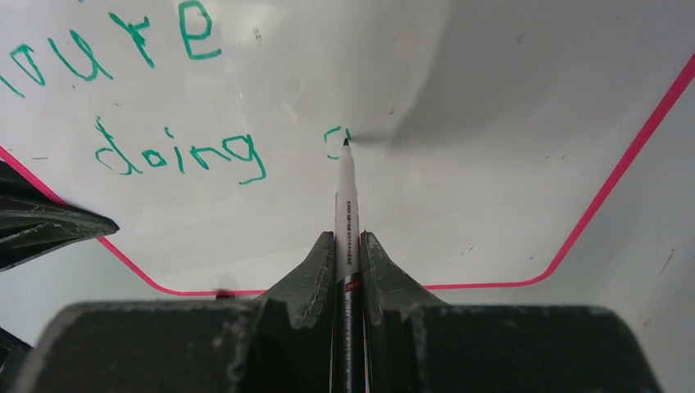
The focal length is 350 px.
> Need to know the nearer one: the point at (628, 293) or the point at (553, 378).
point at (553, 378)
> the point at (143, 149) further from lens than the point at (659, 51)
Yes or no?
Yes.
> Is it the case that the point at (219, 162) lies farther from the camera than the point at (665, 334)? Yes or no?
No.
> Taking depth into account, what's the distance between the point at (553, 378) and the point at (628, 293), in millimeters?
374
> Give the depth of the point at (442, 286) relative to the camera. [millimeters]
312
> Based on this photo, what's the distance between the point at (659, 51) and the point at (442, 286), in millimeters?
222
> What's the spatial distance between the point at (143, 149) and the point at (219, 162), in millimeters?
41
